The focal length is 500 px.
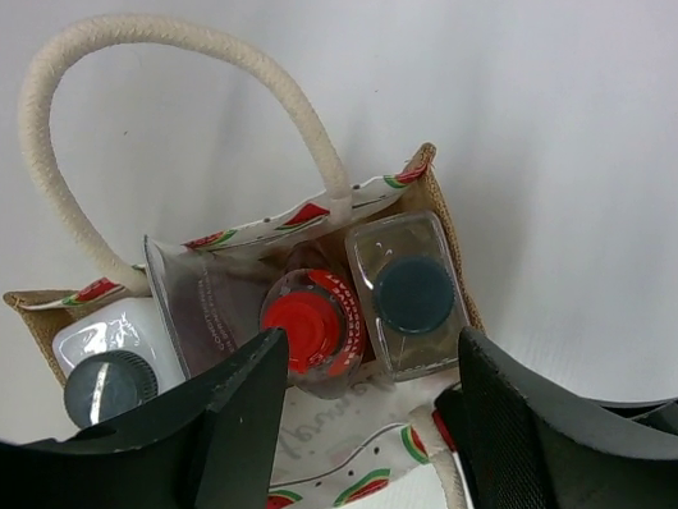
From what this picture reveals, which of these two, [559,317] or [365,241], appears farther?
[559,317]

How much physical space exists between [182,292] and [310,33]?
0.277m

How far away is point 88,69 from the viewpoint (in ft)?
1.354

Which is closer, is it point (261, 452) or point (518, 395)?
point (518, 395)

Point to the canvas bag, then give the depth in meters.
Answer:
[434, 201], 0.233 meters

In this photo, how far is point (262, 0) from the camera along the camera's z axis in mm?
410

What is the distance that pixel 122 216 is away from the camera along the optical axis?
15.76 inches

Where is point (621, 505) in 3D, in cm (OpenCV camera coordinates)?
(2.9, 2.6, 4.9)

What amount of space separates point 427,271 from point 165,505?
0.155m

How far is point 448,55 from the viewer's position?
0.397 meters

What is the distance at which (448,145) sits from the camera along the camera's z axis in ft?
1.283

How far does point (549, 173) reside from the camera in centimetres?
38.5

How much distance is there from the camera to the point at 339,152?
1.298ft

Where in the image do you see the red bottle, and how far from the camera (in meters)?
[305, 330], 0.183 meters

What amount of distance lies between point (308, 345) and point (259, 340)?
53mm

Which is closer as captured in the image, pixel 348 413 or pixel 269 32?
pixel 348 413

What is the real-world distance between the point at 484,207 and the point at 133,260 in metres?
0.276

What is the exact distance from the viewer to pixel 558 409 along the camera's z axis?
0.083 meters

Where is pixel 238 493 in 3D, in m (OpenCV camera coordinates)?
(-0.020, 0.047, 0.098)
